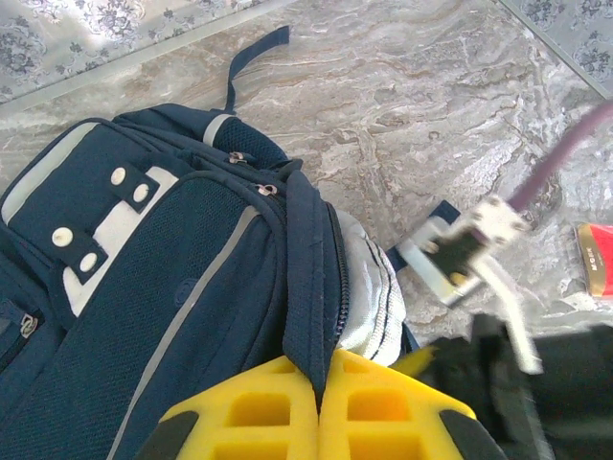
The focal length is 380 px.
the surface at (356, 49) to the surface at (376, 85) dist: 2.4in
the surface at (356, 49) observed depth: 19.0in
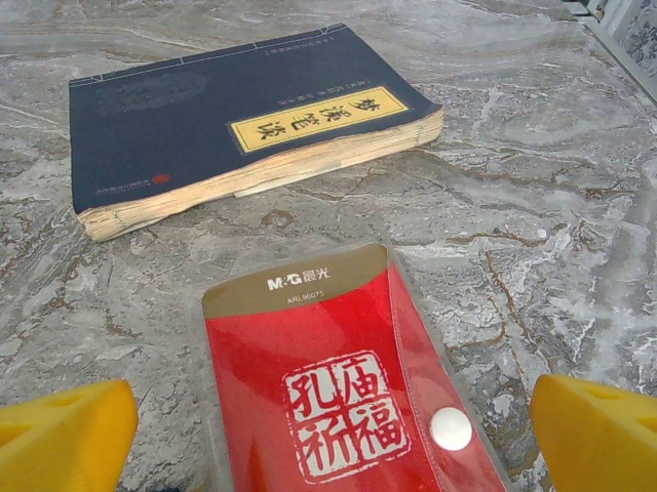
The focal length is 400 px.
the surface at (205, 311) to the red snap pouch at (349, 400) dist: 2.5in
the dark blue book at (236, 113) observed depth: 8.6in
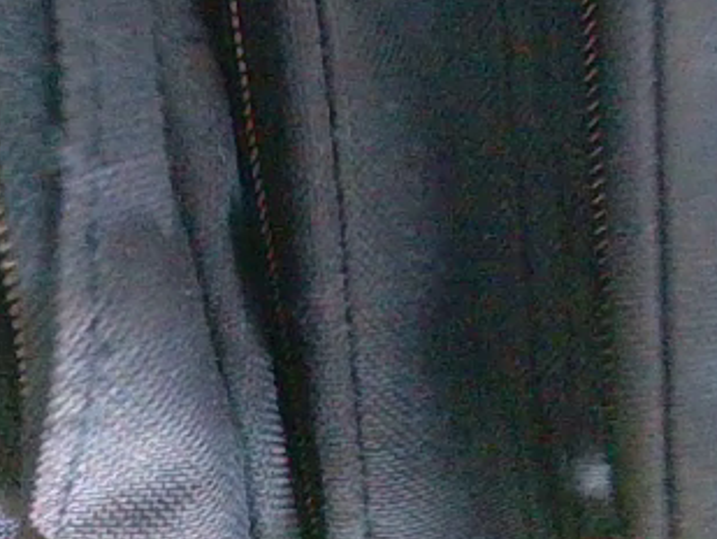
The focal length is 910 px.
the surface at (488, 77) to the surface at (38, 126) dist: 2.0in
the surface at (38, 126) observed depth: 3.1in
